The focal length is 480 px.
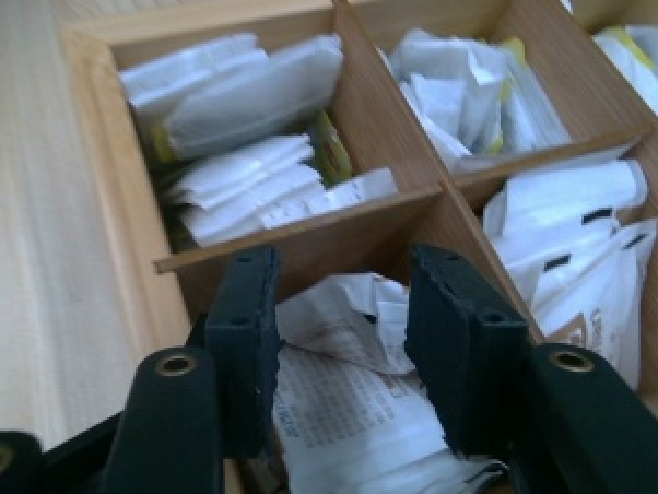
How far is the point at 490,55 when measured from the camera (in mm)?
153

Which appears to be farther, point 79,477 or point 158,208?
point 158,208

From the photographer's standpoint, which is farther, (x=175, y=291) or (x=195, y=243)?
(x=195, y=243)

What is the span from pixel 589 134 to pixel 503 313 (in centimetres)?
11.1

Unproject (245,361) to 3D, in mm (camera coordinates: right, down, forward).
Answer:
(-12, 17, 68)

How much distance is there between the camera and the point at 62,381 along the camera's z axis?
0.507 ft

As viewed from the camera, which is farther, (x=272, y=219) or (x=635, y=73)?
(x=635, y=73)

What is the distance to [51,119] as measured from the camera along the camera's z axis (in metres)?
0.20

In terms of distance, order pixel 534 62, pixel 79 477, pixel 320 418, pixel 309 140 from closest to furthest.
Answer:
pixel 79 477 → pixel 320 418 → pixel 309 140 → pixel 534 62

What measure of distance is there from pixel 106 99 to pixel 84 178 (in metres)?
0.09

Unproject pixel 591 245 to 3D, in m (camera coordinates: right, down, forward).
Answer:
(0.071, 0.000, 0.132)

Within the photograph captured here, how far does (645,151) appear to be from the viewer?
0.14 meters

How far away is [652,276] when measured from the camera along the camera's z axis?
149mm

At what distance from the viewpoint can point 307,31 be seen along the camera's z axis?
0.468 ft

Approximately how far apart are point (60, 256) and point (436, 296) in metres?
0.15

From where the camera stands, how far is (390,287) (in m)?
0.12

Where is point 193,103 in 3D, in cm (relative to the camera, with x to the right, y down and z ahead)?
(-3.7, -3.9, 12.9)

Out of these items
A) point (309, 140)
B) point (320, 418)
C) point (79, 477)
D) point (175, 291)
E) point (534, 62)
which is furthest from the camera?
point (534, 62)

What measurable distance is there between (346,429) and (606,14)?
0.642ft

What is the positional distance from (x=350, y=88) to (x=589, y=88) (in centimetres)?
7.6

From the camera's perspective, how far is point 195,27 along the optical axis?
0.426 ft

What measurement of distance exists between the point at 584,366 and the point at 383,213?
0.196 ft

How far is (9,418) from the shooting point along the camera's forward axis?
0.15 meters
